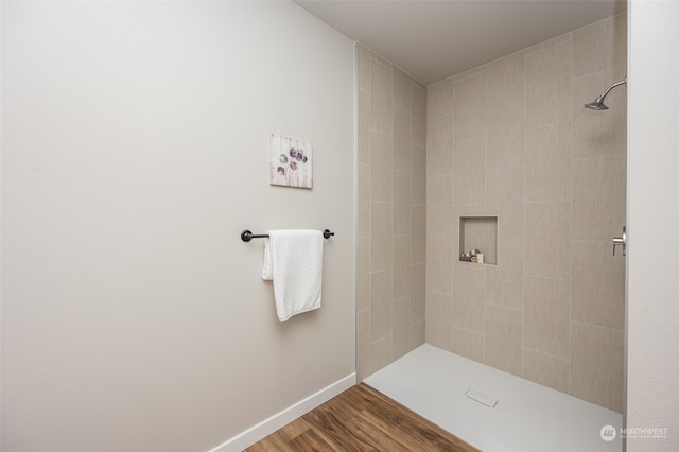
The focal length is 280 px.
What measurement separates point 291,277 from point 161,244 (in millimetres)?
591

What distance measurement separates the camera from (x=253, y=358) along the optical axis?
4.43 feet

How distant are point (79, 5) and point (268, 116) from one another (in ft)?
2.35

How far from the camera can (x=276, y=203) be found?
4.68 ft

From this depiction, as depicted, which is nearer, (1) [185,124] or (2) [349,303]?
(1) [185,124]

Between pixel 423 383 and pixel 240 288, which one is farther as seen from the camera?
pixel 423 383

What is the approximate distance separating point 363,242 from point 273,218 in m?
0.69

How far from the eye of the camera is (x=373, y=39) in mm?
1785

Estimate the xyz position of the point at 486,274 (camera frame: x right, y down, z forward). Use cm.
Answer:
(112, 37, 210)

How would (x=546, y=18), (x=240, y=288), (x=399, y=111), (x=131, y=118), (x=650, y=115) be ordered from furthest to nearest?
(x=399, y=111), (x=546, y=18), (x=240, y=288), (x=131, y=118), (x=650, y=115)

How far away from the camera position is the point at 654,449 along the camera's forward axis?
0.70 metres

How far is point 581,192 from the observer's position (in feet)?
5.49

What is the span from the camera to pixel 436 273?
7.82 feet

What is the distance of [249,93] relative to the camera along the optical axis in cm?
132

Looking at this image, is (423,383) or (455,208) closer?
(423,383)

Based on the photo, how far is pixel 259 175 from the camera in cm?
136

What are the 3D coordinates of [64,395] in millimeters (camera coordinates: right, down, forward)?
(-905, 557, 907)

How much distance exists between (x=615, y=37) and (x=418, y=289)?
6.56 feet

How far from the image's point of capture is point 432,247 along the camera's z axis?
7.88 feet

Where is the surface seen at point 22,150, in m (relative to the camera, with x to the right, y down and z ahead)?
(-0.95, -0.23, 0.83)

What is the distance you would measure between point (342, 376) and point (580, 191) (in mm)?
1872

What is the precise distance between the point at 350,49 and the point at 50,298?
6.30 feet

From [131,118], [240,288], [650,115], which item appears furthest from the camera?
[240,288]
